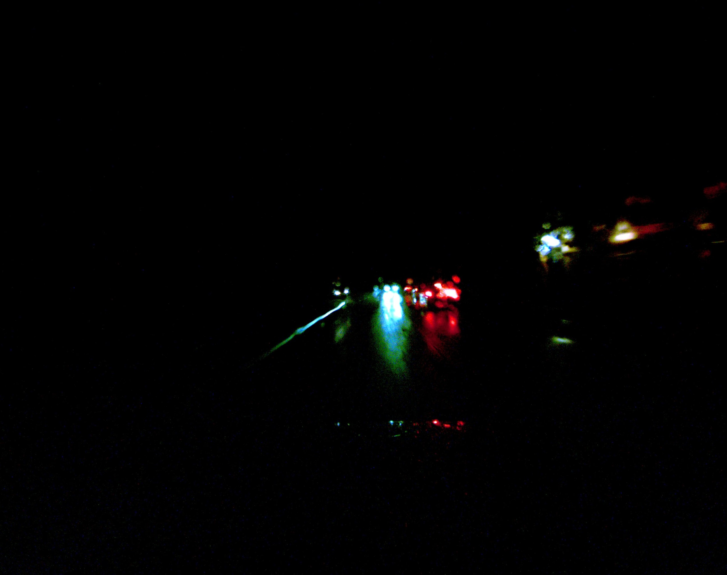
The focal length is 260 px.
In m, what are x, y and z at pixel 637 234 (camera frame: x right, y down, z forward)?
(17.13, -3.48, 16.06)

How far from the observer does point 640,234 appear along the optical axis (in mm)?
16069

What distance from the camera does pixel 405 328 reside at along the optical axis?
969cm

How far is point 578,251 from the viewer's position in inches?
689

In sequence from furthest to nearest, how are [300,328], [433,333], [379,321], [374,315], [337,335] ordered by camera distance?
1. [374,315]
2. [379,321]
3. [300,328]
4. [337,335]
5. [433,333]

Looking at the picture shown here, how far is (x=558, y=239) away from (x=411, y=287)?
16777mm

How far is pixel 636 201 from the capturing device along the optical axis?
16.1 metres

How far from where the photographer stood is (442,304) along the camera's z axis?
1566 centimetres

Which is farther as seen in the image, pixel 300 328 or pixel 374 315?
pixel 374 315

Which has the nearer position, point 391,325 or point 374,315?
point 391,325

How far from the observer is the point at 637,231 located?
1615cm

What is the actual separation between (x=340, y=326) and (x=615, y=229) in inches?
747

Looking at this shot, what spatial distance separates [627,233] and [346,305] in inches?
787

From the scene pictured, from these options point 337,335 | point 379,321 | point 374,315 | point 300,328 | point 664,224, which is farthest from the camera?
point 664,224

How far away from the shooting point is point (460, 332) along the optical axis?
8.40m

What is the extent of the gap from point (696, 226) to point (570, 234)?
5.82 metres

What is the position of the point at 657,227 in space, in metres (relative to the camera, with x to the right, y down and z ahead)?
(17.91, -3.81, 15.60)

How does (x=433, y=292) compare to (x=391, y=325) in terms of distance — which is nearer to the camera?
(x=391, y=325)

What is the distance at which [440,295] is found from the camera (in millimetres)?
15663

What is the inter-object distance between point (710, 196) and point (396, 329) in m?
20.8

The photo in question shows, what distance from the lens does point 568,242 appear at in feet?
62.0

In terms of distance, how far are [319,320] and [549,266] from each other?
25302mm

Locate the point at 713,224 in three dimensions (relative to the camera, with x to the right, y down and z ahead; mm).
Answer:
(20163, -3777, 14751)
